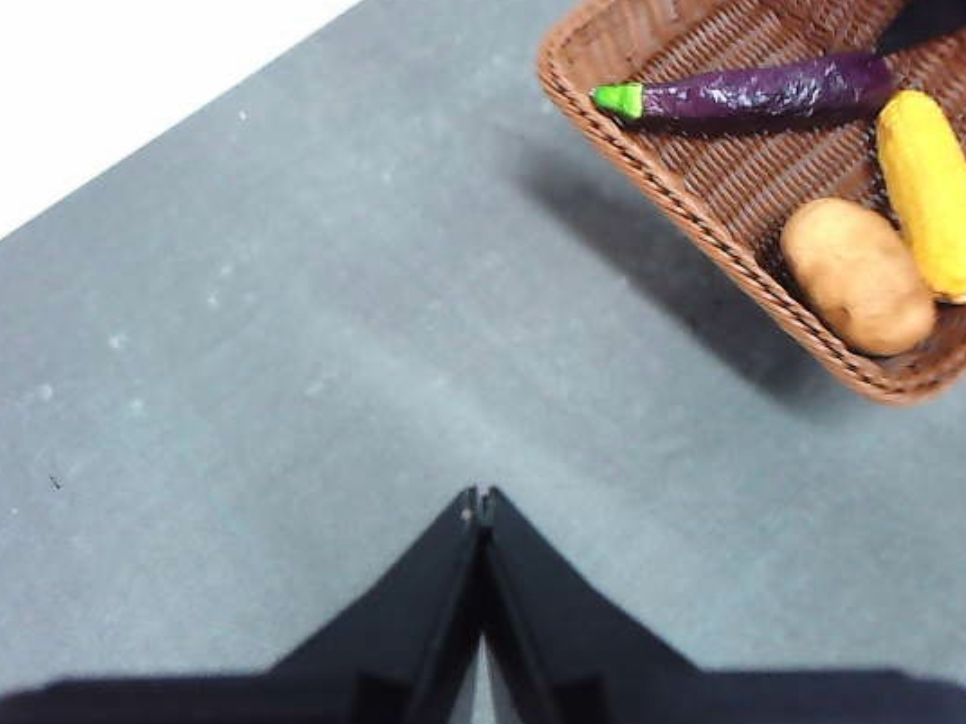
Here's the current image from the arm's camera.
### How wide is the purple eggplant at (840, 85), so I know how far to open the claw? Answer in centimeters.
3.2

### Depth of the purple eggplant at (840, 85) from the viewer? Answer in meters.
0.477

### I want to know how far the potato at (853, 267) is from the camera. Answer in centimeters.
41.9

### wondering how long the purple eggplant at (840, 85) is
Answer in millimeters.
163

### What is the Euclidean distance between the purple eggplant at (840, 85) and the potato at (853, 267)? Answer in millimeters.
127

